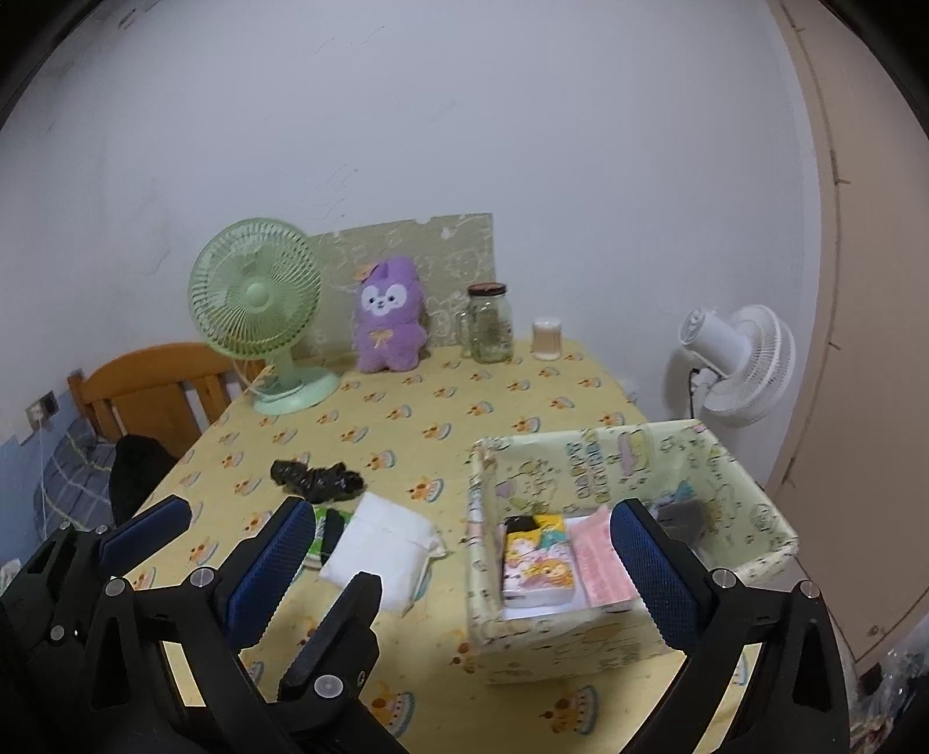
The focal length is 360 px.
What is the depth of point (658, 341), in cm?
78.4
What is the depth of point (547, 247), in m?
0.688
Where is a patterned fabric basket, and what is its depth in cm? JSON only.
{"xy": [604, 644], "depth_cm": 14.4}
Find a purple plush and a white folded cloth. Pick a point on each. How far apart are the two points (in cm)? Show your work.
Purple plush: at (388, 316), depth ≈ 64.2 cm
White folded cloth: at (381, 548), depth ≈ 25.4 cm
Offset in the image plane ≈ 27.8 cm
Depth offset = 64.2 − 25.4 = 38.8 cm
Distance = √(offset in the image plane² + depth offset²) = √(27.8² + 38.8²) = 47.7 cm
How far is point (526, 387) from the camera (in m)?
0.568
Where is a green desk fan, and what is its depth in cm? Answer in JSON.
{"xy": [262, 314], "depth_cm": 45.3}
